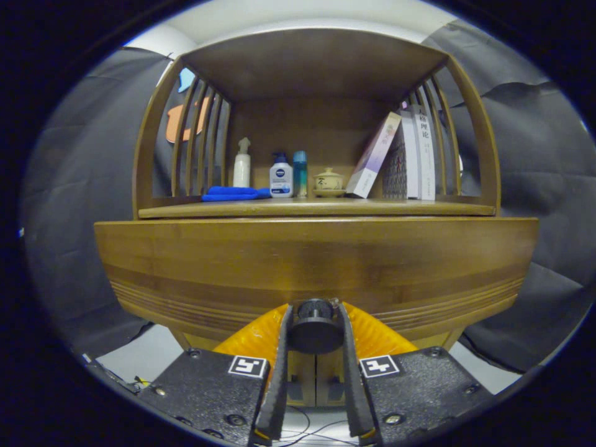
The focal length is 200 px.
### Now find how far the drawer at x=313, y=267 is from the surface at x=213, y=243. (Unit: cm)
approx. 7.7cm

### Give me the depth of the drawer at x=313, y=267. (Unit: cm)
approx. 14.2cm

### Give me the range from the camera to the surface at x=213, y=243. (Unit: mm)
approx. 140mm

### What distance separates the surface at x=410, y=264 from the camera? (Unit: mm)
approx. 137mm

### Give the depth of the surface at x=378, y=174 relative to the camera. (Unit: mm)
approx. 541mm

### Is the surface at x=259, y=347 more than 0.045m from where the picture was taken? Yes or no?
yes

